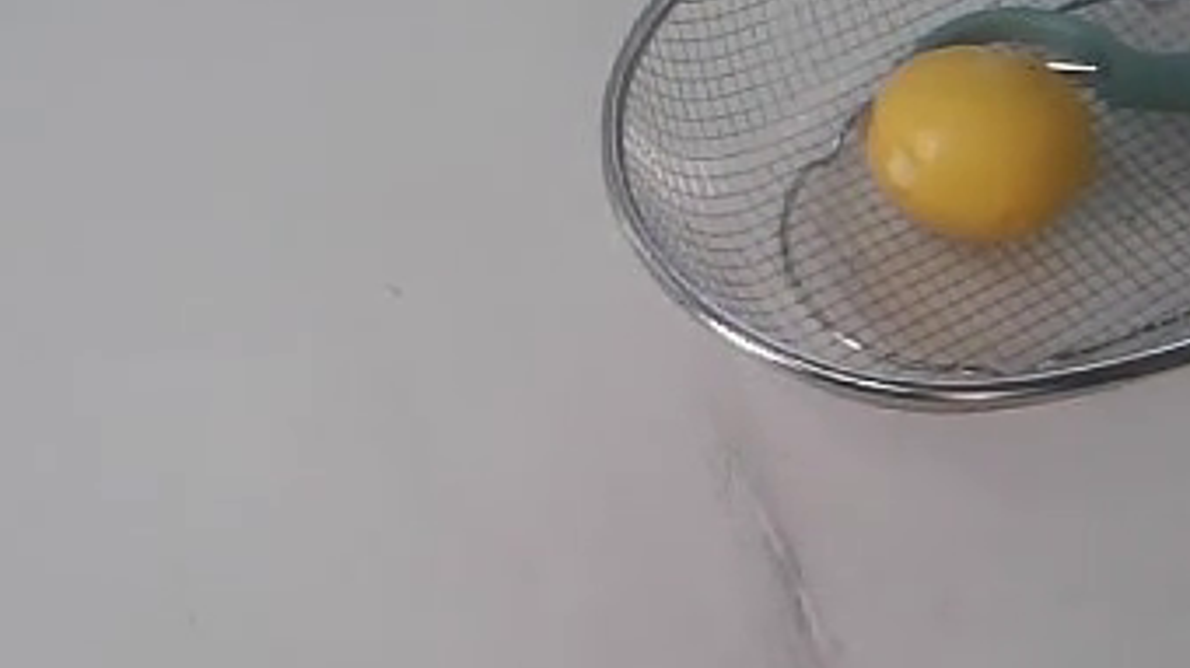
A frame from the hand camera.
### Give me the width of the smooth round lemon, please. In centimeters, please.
6.4 centimeters

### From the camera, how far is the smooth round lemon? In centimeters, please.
47.9 centimeters

